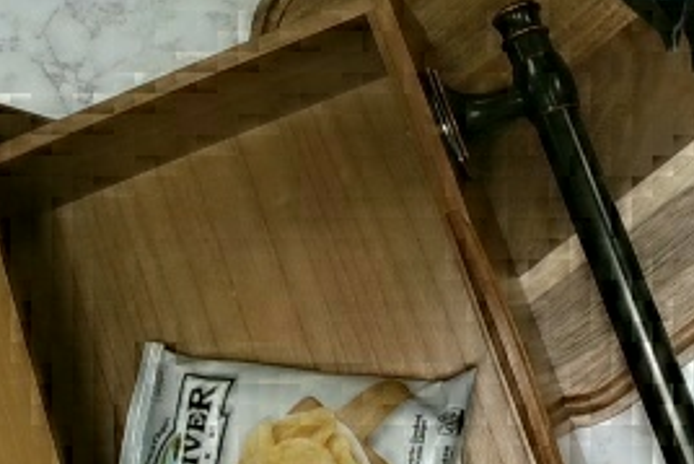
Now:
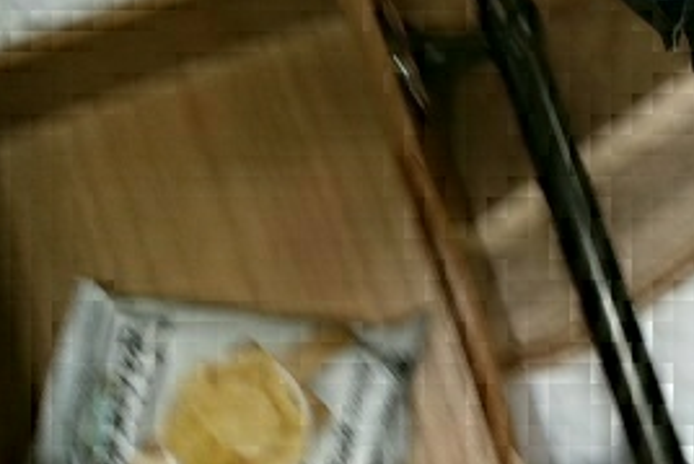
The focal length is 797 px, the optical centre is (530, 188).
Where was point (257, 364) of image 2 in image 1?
[320, 424]
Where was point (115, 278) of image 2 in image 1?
[179, 340]
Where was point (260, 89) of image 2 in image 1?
[311, 153]
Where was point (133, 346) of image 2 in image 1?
[202, 408]
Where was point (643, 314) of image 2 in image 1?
[684, 355]
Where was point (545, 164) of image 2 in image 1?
[585, 224]
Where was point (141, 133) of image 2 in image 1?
[199, 197]
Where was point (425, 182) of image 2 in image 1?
[475, 244]
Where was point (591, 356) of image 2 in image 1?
[633, 402]
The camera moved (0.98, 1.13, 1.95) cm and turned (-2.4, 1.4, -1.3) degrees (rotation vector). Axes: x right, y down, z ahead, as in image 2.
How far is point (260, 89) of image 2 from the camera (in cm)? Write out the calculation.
Same point in image 1: (311, 153)
Lens distortion: small
Without the rotation = (311, 153) rotated by (2.4, -1.4, 1.3) degrees = (290, 114)
Parallax in x = 290 - 260 = 30 px
Pixels from centre = 290 - 530 = -240 px
Depth = (focal length * move right - pixels from centre * move ahead) / parallax = (797 * 0.98 - (-240) * 1.95) / 30 = (781.06 - (-468)) / 30 = 1249.06 / 30 = 41.6 cm
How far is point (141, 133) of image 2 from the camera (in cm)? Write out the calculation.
Same point in image 1: (199, 197)
Lens distortion: small
Without the rotation = (199, 197) rotated by (2.4, -1.4, 1.3) degrees = (176, 156)
Parallax in x = 176 - 141 = 35 px
Pixels from centre = 176 - 530 = -354 px
Depth = (focal length * move right - pixels from centre * move ahead) / parallax = (797 * 0.98 - (-354) * 1.95) / 35 = (781.06 - (-690.3)) / 35 = 1471.36 / 35 = 42.0 cm
